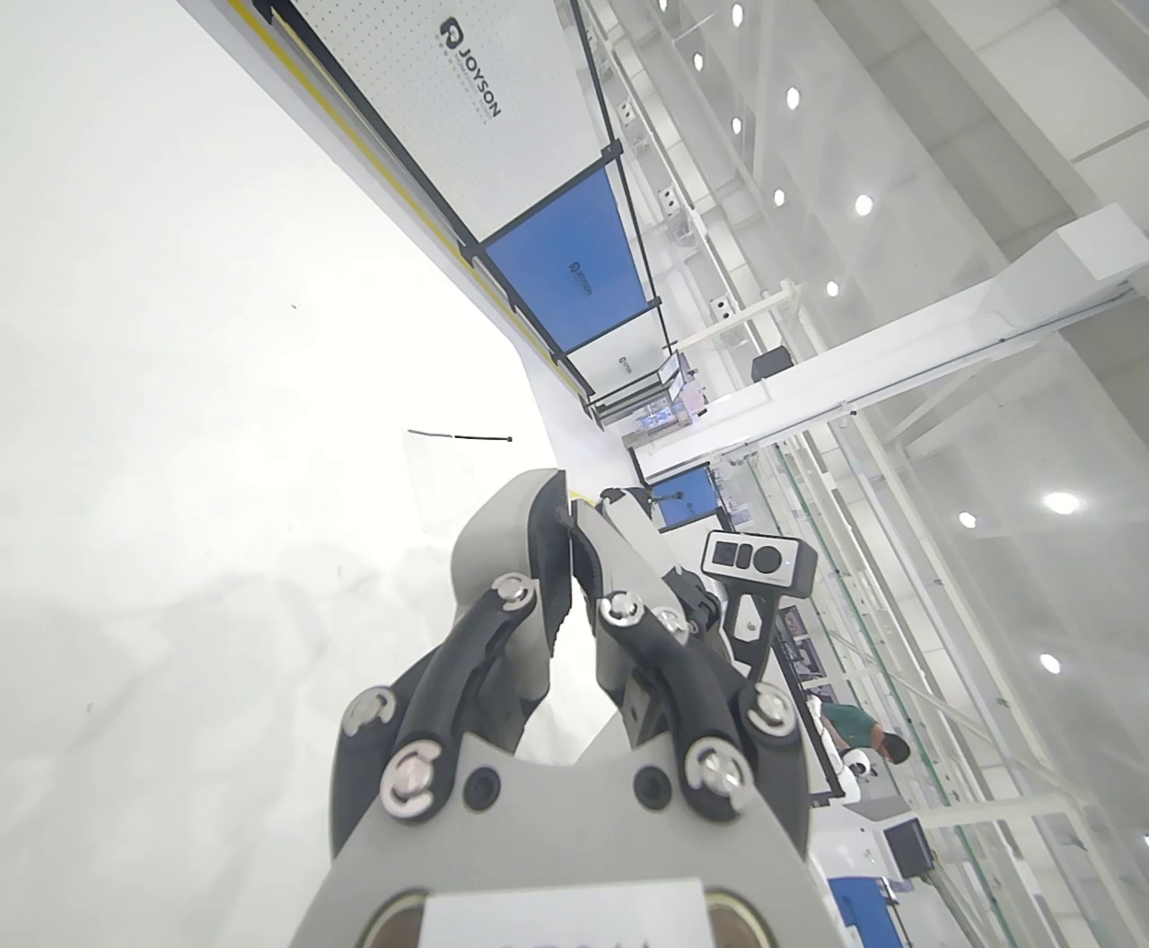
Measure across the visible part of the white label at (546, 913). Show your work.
Physical span ~ 3.3 cm
Edges: (425, 913), (706, 913)
Span in pixels = 706 - 425 = 281 px
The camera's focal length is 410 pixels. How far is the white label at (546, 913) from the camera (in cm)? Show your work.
Distance from the camera = focal length * physical span / span in pixels = 410 * 3.3 / 281 = 4.8 cm
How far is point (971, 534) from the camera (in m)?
3.28
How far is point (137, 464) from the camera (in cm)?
15.7
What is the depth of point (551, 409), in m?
2.92
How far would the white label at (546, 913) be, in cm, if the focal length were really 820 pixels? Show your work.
Distance from the camera = focal length * physical span / span in pixels = 820 * 3.3 / 281 = 9.6 cm
